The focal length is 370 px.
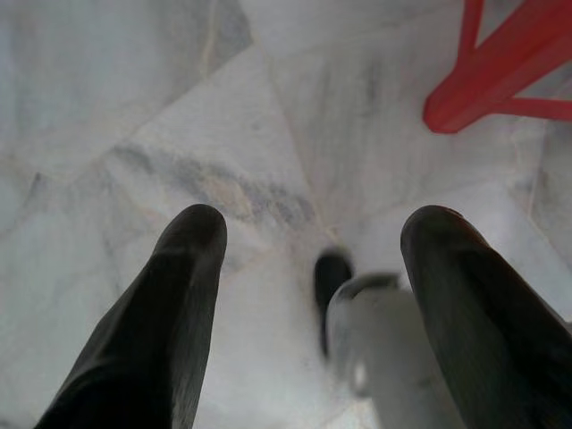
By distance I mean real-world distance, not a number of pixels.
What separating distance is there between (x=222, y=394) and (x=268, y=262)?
251 mm

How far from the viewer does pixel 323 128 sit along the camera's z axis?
2.097 feet

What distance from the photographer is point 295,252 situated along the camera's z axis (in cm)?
64.1

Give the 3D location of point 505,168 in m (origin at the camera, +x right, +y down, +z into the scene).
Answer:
(0.379, -0.078, 0.618)

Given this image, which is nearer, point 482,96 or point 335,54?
point 482,96

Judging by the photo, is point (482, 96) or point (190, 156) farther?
point (190, 156)

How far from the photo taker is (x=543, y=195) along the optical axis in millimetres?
615

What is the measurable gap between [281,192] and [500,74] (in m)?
0.364

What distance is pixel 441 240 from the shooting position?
0.084 m

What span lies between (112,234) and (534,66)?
0.680 m

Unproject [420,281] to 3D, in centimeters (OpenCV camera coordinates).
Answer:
(3.3, 1.7, 8.9)

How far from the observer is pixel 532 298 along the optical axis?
2.52 inches

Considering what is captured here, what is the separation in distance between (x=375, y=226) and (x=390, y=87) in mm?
245

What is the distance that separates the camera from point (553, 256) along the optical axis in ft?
2.010

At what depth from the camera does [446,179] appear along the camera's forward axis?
62.4cm

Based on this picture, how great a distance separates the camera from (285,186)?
0.644 metres

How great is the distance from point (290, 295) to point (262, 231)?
12.4cm

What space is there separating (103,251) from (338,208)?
0.437 metres

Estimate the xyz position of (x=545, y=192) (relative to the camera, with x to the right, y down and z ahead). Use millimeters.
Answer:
(446, -36, 614)

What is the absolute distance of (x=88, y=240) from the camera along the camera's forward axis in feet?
2.205

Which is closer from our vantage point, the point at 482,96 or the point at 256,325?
the point at 482,96
